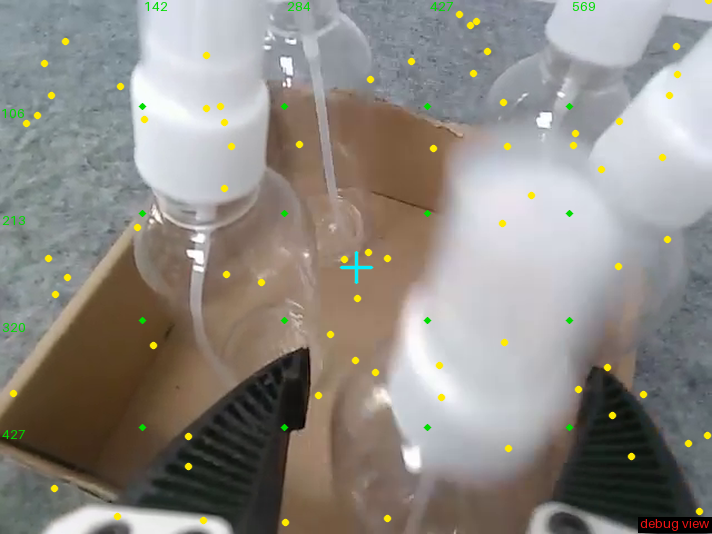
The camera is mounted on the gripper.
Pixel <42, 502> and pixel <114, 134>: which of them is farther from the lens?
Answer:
Pixel <114, 134>
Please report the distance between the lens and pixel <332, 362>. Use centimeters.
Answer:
19.4 cm
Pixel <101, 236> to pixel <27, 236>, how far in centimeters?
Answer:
3.1 cm
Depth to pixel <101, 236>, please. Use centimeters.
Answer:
21.1 cm
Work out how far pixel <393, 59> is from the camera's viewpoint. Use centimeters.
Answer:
28.1 cm
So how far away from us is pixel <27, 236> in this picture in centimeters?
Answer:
21.0 cm
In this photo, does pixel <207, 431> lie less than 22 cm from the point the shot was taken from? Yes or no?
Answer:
Yes
